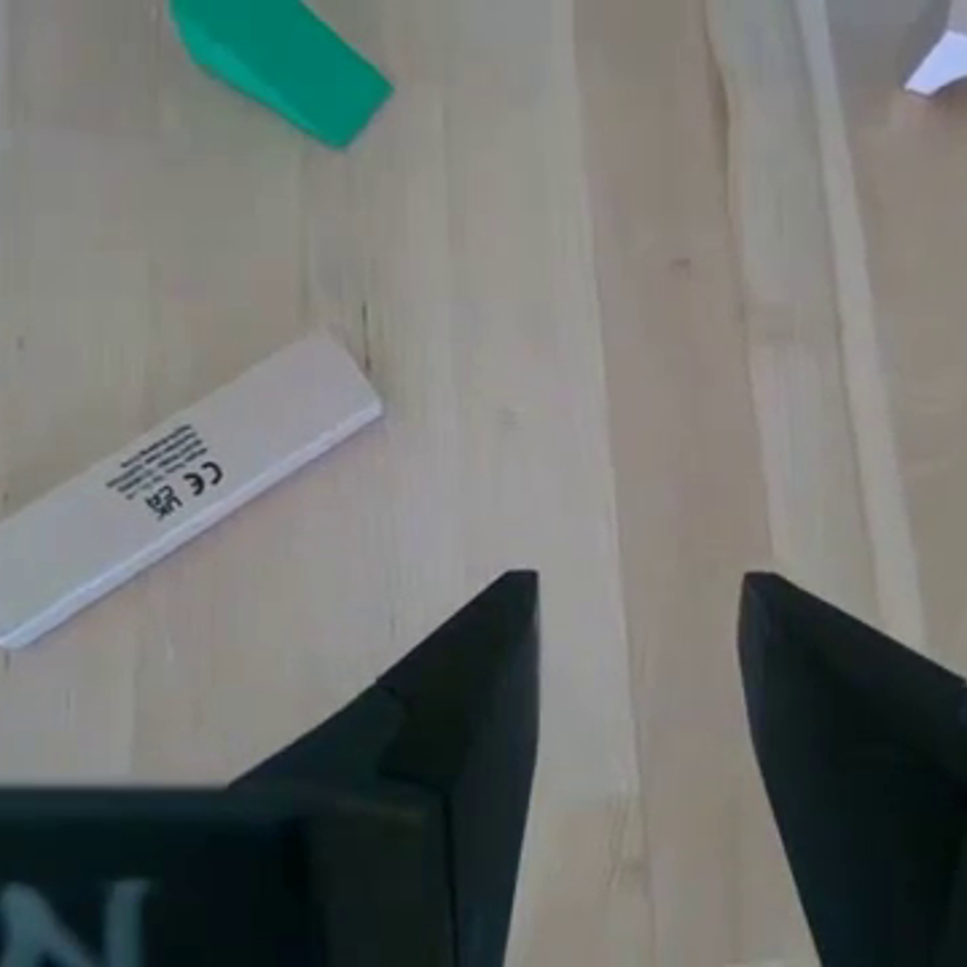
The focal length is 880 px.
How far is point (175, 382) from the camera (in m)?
0.262
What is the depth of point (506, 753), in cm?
8.7
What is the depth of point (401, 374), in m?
0.271
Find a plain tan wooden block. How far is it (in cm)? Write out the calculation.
Pixel: (106, 525)
Endpoints: (136, 441), (195, 534)
Size in pixels = sqrt((195 - 136)**2 + (534 - 441)**2) = 110 px
Actual size ~ 3.1 cm
Depth = focal length * actual size / size in pixels = 880 * 3.1 / 110 = 24.8 cm
